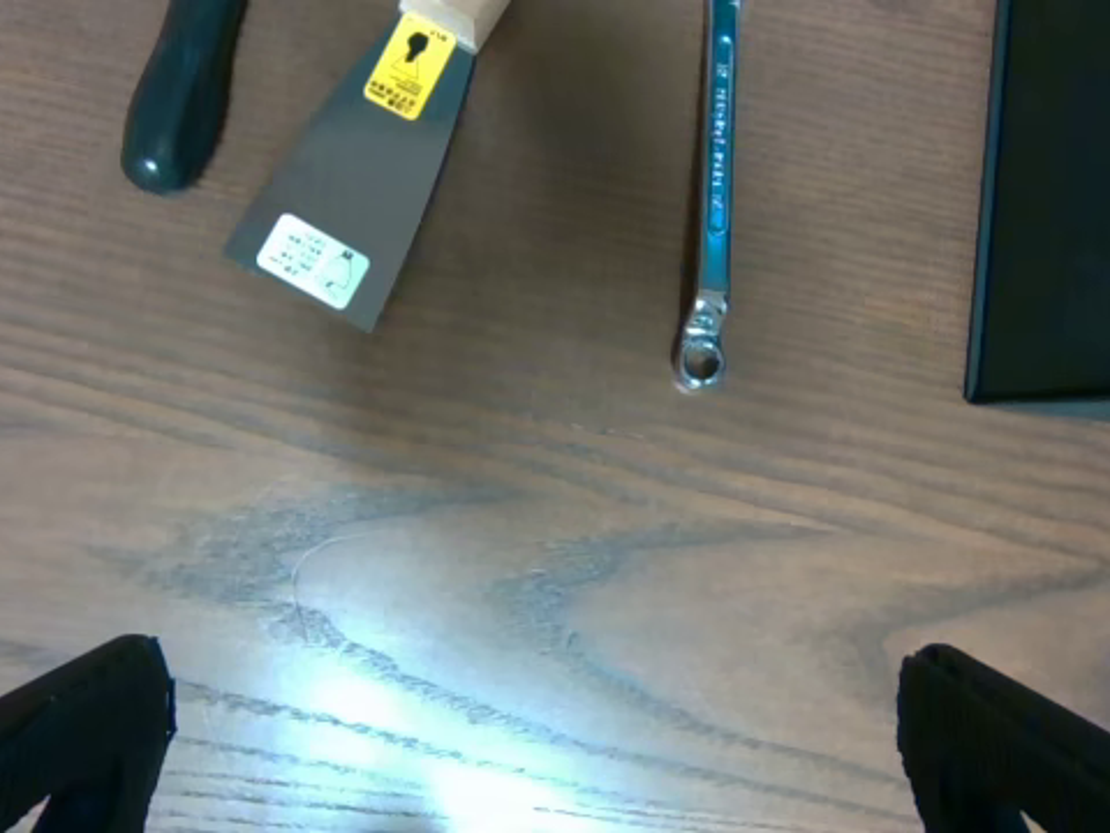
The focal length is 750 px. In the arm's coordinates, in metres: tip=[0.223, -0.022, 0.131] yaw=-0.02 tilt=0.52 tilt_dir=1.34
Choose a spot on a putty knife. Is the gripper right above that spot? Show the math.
Putty knife: pixel (329, 227)
Going straight down, the gripper lands at: (480, 547)
Error right in the picture ~ -0.048 m
Error up in the picture ~ 0.097 m
Picture right, in the arm's axes = (cos(yaw), sin(yaw)) = (cos(-0.02), sin(-0.02)) = (1.000, -0.020)
Picture up, in the arm's axes = (-sin(yaw), cos(yaw)) = (0.020, 1.000)
Move = error right * picture right + error up * picture up = -0.048 * (1.000, -0.020) + 0.097 * (0.020, 1.000) = (-0.046, 0.098) m
Goal = tip + move = (0.223, -0.022) + (-0.046, 0.098) = (0.177, 0.076) m
Distance to move = sqrt((-0.046)**2 + 0.098**2) = 0.108 m
Lined up (within 0.02 m)? 0.108 >= 0.02, so no
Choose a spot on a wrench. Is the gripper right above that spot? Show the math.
Wrench: pixel (699, 355)
Going straight down, the gripper lands at: (480, 547)
Error right in the picture ~ 0.069 m
Error up in the picture ~ 0.062 m
Picture right, in the arm's axes = (cos(yaw), sin(yaw)) = (cos(-0.02), sin(-0.02)) = (1.000, -0.020)
Picture up, in the arm's axes = (-sin(yaw), cos(yaw)) = (0.020, 1.000)
Move = error right * picture right + error up * picture up = 0.069 * (1.000, -0.020) + 0.062 * (0.020, 1.000) = (0.070, 0.061) m
Goal = tip + move = (0.223, -0.022) + (0.070, 0.061) = (0.293, 0.039) m
Distance to move = sqrt(0.070**2 + 0.061**2) = 0.093 m
Lined up (within 0.02 m)? 0.093 >= 0.02, so no
